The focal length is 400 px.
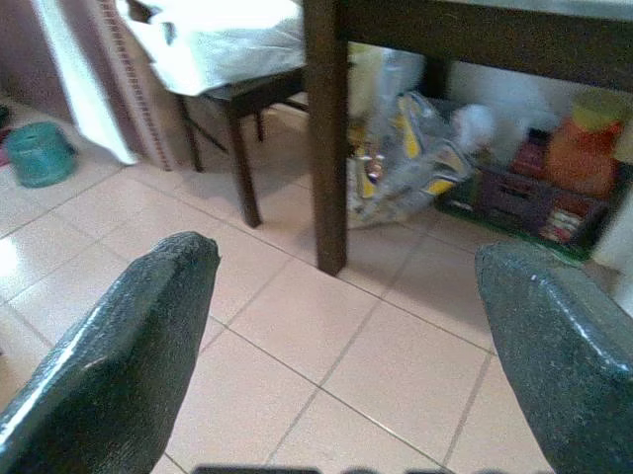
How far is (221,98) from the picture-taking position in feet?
3.11

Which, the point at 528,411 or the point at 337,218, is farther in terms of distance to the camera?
the point at 337,218

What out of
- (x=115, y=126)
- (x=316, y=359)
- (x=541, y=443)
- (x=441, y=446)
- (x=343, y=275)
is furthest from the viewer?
(x=115, y=126)

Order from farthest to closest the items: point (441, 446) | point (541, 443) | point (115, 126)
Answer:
point (115, 126) → point (441, 446) → point (541, 443)

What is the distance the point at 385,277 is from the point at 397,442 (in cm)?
39.6

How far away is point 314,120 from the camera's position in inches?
31.07

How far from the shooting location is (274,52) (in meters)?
0.99

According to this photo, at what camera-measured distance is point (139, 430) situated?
6.6 centimetres

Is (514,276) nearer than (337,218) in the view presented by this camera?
Yes

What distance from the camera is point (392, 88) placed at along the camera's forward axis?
1.11 metres

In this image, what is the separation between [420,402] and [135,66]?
1.20 meters

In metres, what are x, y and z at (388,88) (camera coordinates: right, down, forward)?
(0.200, -0.391, 1.114)

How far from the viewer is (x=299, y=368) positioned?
2.935ft

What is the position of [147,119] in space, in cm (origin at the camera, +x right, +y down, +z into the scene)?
(-54.7, -35.9, 131.7)

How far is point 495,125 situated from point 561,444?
3.691 feet

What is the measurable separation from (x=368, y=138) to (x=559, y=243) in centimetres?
59.5

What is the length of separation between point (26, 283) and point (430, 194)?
1.12m

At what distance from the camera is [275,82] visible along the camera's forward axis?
1010 mm

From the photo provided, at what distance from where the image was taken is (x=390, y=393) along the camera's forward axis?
2.770ft

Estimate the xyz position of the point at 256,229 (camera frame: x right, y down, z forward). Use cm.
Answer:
(-17.5, -0.1, 120.4)

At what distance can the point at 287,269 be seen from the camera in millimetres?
1088

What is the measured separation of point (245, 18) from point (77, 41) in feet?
2.03

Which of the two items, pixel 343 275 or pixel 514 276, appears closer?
pixel 514 276
